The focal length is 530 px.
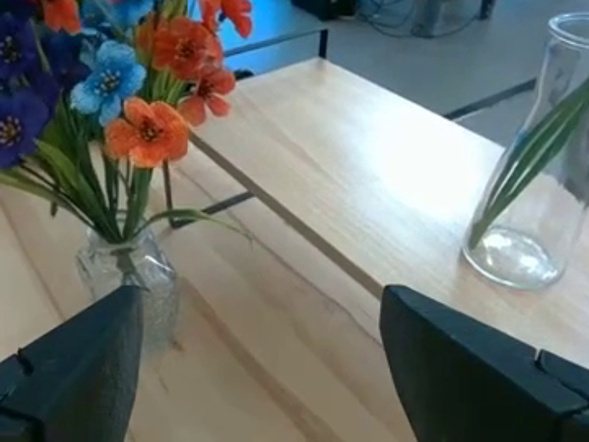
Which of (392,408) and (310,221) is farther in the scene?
(392,408)

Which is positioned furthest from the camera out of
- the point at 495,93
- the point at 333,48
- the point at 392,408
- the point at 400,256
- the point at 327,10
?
the point at 327,10

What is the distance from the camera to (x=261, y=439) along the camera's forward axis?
0.39 meters

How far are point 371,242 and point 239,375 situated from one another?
0.551 feet

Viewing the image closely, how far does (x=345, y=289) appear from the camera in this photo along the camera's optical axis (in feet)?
1.70

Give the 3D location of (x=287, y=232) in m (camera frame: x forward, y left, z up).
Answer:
(0.581, 0.009, -0.012)

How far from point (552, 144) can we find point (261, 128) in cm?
23.4

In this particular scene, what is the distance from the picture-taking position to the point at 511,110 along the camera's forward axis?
2655 mm

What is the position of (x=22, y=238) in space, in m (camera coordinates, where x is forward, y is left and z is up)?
(0.539, 0.295, -0.019)

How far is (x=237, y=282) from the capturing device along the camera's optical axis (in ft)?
1.69

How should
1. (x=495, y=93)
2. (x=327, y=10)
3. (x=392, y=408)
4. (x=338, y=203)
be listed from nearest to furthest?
(x=338, y=203) → (x=392, y=408) → (x=495, y=93) → (x=327, y=10)

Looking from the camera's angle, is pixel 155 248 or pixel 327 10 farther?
pixel 327 10

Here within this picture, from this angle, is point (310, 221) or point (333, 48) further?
point (333, 48)

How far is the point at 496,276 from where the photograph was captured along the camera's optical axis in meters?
0.33

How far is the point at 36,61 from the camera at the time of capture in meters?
0.24

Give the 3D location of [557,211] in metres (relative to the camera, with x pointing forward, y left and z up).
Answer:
(0.317, -0.145, 0.005)

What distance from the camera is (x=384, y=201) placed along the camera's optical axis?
38.7cm

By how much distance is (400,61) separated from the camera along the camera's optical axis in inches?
119.51

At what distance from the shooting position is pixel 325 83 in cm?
53.5

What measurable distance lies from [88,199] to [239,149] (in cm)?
14.8

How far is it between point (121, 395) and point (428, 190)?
1.125 ft

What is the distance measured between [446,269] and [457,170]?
0.12m

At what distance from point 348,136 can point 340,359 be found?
0.619 ft
